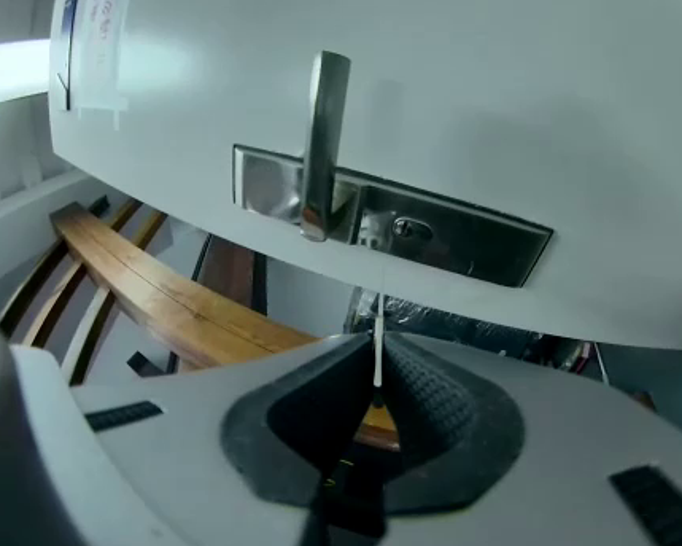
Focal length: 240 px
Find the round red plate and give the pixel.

Round red plate not visible.

Can you tell me whether the spot at pixel (x=515, y=325) or the spot at pixel (x=218, y=253) is closer to the camera?

The spot at pixel (x=515, y=325).

How far back from the lens is the spot at pixel (x=177, y=109)? (Unit: m)

0.232 metres.

Locate the keyhole and estimate the distance from the camera (m).

(x=409, y=231), 0.220 metres

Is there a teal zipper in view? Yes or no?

No.

